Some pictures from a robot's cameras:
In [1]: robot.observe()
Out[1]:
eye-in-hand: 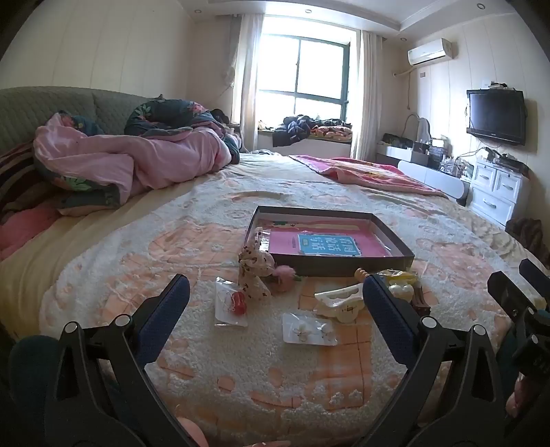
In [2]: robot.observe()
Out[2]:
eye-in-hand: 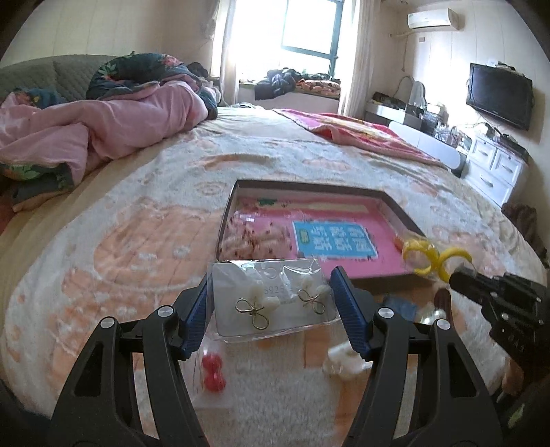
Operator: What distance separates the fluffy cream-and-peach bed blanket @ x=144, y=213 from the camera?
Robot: roughly 31.8 cm
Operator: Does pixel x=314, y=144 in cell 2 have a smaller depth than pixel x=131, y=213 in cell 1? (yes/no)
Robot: no
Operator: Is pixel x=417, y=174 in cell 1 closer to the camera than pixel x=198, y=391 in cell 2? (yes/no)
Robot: no
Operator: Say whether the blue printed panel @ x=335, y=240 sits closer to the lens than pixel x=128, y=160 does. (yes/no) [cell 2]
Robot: yes
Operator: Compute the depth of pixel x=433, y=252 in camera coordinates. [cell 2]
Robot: roughly 14.6 cm
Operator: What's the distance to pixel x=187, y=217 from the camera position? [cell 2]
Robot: roughly 32.5 cm
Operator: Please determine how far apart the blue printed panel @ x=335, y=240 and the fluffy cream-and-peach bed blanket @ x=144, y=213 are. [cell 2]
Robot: roughly 31.7 cm
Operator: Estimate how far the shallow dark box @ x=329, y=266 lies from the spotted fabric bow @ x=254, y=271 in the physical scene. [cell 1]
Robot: roughly 12.7 cm
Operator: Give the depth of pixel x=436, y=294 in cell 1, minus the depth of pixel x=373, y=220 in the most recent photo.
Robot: -10.9 cm
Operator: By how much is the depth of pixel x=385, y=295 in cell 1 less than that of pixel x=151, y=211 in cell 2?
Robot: 23.9 cm
